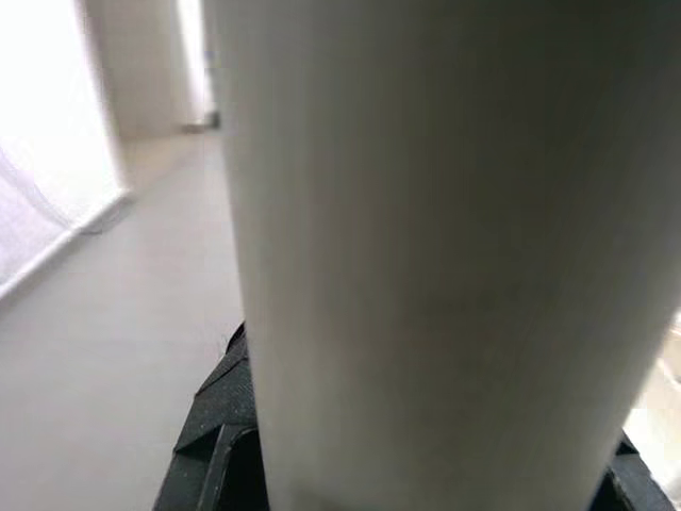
Operator: Between the surface at x=583, y=50 and the surface at x=267, y=483, what's closest to the camera?
Robot: The surface at x=583, y=50
Operator: How far from the camera would you say the surface at x=561, y=383 is?
Robot: 5.0 cm
Operator: Along the viewing direction, how far away is the surface at x=269, y=96?
Robot: 4.6 cm
Operator: Please tell me the depth of the surface at x=644, y=473 as seen from the camera.
Robot: 6.2 cm
Operator: What is the distance between the surface at x=644, y=473 and the surface at x=583, y=50, measured point to point?
Robot: 6.0 cm
Operator: What is the distance between the camera and the surface at x=288, y=234?
Robot: 4.9 cm
Operator: Need depth of the surface at x=621, y=265 from the camera.
Robot: 4.5 cm
